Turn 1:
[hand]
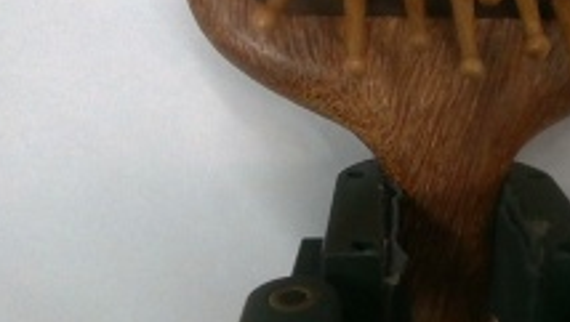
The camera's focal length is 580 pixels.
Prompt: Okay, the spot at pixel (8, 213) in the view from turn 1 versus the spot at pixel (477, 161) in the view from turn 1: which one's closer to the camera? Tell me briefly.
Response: The spot at pixel (477, 161) in the view from turn 1 is closer.

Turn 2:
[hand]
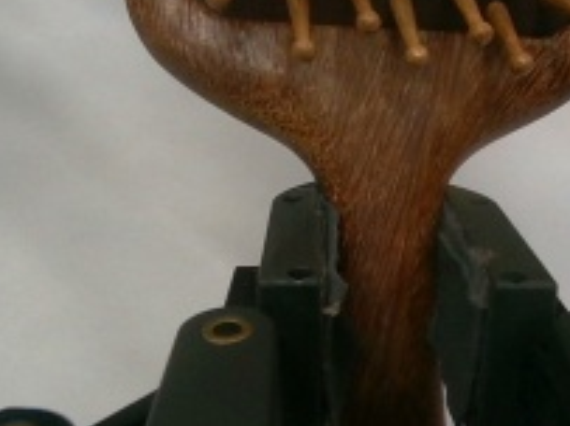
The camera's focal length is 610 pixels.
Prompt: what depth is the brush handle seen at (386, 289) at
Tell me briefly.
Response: Roughly 3.4 in.

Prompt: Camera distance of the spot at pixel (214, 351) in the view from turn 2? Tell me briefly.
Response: About 2.6 in from the camera.

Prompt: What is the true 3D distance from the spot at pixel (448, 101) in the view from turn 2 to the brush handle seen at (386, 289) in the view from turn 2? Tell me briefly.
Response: Close to 1.1 in.

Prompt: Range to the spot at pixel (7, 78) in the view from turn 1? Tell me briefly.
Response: It's about 4.4 in away.

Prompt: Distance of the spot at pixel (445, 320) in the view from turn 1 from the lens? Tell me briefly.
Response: Roughly 3.2 in from the viewpoint.

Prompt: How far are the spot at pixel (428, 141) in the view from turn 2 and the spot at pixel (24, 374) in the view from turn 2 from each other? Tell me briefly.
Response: About 6.2 in apart.

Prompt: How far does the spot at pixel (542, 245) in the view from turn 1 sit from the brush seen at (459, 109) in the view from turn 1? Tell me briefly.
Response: roughly 0.8 in

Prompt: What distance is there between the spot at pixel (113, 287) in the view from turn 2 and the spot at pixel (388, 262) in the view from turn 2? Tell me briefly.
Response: That's roughly 5.8 in.

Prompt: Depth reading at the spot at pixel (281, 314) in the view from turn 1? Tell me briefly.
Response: 2.5 in from the camera.

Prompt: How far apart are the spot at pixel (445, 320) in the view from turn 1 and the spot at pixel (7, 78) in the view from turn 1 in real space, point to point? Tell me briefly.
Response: Around 3.4 in.

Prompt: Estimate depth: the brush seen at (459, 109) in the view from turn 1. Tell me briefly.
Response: It's roughly 2.9 in from the lens.

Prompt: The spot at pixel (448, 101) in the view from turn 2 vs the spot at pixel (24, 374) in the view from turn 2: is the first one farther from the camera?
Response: no

